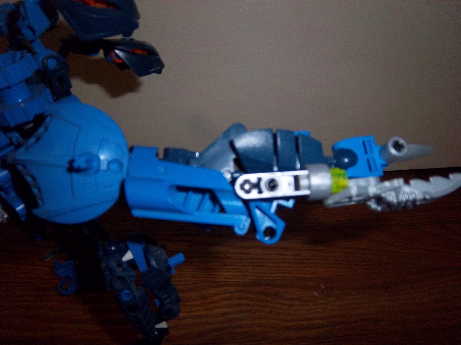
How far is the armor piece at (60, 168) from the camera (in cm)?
14.3
